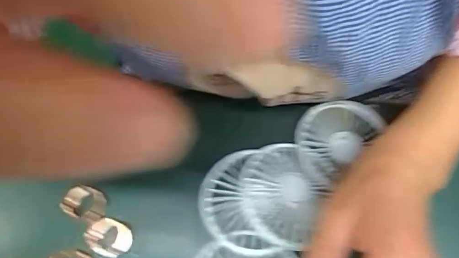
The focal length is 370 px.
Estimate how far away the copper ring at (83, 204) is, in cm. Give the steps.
Opposite edges: (62, 197), (105, 215)
Actual size ≈ 3.9 cm
Size in the image = √((105 - 62)² + (215 - 197)²) = 47 px
Distance = focal length × actual size / size in the image = 370 × 3.9 / 47 = 30.7 cm
